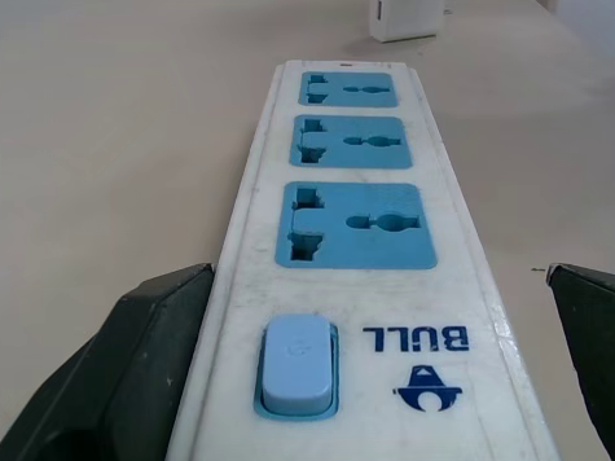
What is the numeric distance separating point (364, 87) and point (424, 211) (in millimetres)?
79

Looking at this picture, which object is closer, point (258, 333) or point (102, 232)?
point (258, 333)

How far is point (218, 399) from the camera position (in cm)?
7.4

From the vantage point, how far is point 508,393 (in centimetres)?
7.4

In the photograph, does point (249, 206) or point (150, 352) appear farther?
point (249, 206)

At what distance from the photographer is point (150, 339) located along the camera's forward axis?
0.069 m

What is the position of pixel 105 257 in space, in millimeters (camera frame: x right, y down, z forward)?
(-62, 8, 159)

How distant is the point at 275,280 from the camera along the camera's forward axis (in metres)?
0.095

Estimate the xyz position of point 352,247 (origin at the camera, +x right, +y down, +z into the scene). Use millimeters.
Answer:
(9, 4, 105)

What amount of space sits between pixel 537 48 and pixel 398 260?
27.9 cm

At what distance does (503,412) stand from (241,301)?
0.151ft

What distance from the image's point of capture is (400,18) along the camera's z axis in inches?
12.63

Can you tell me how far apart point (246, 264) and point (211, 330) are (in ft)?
0.060

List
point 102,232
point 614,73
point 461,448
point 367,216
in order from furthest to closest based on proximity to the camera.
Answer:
point 614,73, point 102,232, point 367,216, point 461,448

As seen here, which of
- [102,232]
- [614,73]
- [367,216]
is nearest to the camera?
[367,216]

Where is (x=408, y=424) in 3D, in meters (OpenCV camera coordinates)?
(0.014, 0.027, 0.071)

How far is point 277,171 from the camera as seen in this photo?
13.2 cm

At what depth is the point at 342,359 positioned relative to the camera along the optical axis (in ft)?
0.264

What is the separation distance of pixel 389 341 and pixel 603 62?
295 millimetres

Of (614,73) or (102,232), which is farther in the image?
(614,73)

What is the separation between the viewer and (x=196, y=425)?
0.071m

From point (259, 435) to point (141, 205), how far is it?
128 mm

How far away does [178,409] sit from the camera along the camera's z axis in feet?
0.251
